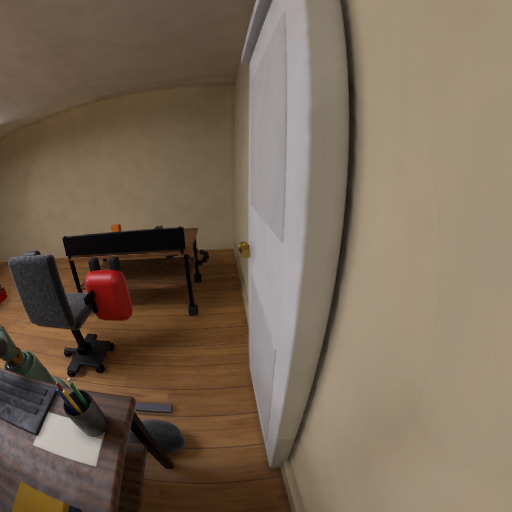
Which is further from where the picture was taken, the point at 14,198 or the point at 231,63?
the point at 14,198

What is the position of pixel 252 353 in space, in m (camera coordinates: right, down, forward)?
(-0.022, 0.608, 1.374)

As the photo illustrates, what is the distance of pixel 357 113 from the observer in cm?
35.4

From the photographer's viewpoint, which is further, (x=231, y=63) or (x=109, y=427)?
(x=231, y=63)

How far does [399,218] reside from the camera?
29.4 cm

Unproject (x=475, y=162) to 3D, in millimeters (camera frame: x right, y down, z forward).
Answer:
(228, -97, 152)

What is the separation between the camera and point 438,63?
0.494 feet

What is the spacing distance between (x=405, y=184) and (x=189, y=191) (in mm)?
3853

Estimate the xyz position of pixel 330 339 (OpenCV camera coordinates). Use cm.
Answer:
(18.6, 20.9, 54.0)

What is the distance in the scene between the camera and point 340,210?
1.407 ft

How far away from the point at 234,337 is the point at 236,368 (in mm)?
380

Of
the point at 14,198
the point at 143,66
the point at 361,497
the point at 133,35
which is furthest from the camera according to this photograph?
the point at 14,198

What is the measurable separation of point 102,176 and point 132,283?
251.7 cm

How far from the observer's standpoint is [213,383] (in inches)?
60.09

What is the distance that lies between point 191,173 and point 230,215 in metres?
0.996

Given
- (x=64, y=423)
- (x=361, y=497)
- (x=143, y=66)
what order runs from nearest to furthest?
(x=361, y=497)
(x=64, y=423)
(x=143, y=66)

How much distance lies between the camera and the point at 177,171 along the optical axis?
359.0 centimetres

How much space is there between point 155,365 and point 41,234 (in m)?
4.328

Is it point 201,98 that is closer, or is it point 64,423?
point 64,423

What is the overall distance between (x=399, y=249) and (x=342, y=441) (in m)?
0.487

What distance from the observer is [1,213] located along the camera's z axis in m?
3.011

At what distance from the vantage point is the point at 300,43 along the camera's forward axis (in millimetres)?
319

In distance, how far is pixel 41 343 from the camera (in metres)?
1.569
